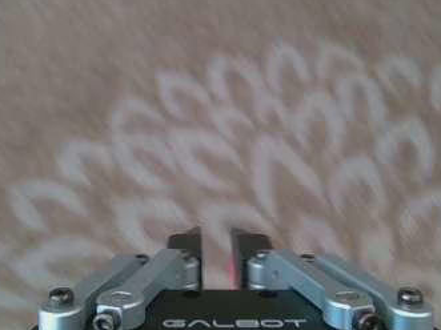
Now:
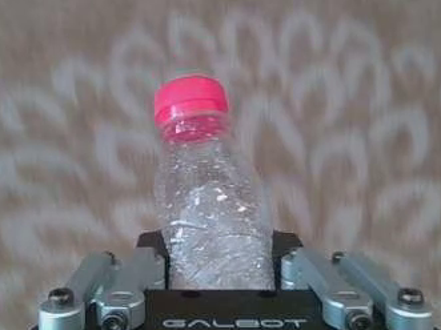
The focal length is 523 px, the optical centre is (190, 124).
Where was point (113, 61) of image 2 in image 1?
[114, 134]
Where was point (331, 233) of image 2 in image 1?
[367, 262]
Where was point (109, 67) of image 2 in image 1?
[112, 140]
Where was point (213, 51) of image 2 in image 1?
[208, 102]
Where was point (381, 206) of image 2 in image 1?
[406, 225]
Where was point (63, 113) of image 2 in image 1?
[78, 199]
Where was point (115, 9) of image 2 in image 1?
[101, 80]
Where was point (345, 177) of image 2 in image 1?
[366, 203]
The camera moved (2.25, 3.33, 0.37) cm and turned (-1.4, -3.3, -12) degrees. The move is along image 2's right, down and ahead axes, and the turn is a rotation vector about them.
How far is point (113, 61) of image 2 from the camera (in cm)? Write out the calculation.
Match in image 1: (114, 134)
Lens distortion: small
Corrected for the turn = (114, 134) rotated by (1.4, 3.3, 12) degrees = (145, 109)
Disparity in y = 109 - 61 = 48 px
Pixels from centre = 109 - 124 = -15 px
Depth = (focal length * move down - pixels from centre * move ahead) / disparity = (523 * 3.33 - (-15) * 0.37) / 48 = (1741.59 - (-5.55)) / 48 = 1747.14 / 48 = 36.4 cm
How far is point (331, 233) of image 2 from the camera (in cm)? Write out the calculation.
Match in image 1: (367, 262)
Lens distortion: small
Corrected for the turn = (367, 262) rotated by (1.4, 3.3, 12) degrees = (368, 288)
Disparity in y = 288 - 233 = 55 px
Pixels from centre = 288 - 124 = 164 px
Depth = (focal length * move down - pixels from centre * move ahead) / disparity = (523 * 3.33 - 164 * 0.37) / 55 = (1741.59 - 60.68) / 55 = 1680.91 / 55 = 30.6 cm
